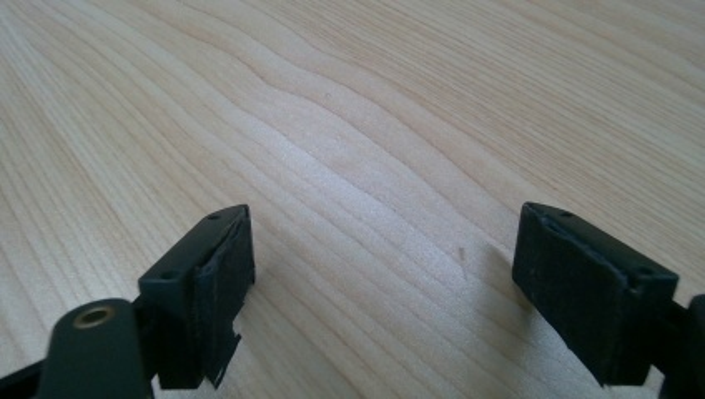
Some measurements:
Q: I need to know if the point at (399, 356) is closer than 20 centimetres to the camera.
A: yes
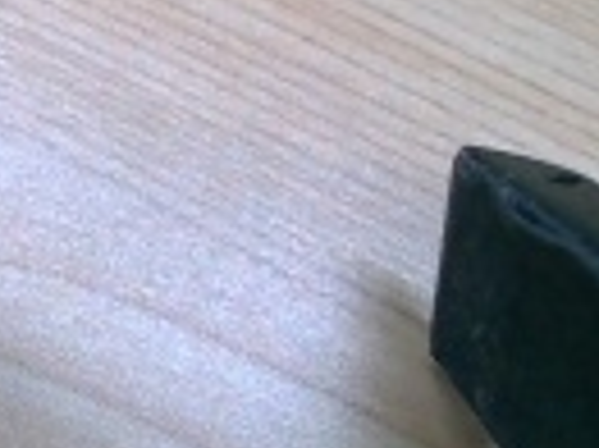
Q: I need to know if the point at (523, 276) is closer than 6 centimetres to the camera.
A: no
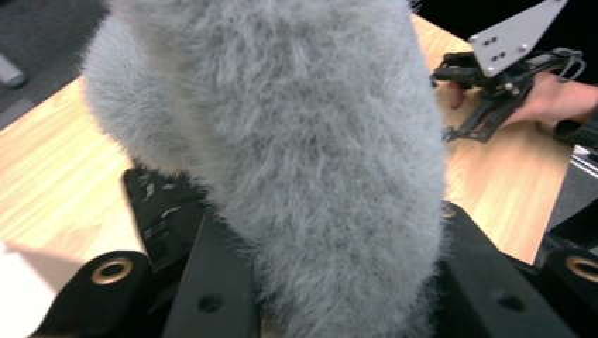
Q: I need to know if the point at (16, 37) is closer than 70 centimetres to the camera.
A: no
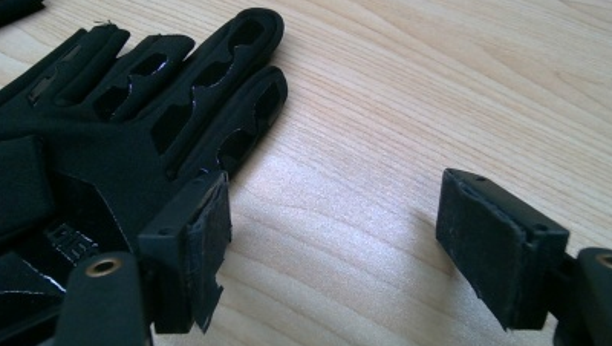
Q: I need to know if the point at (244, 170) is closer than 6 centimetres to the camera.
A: no
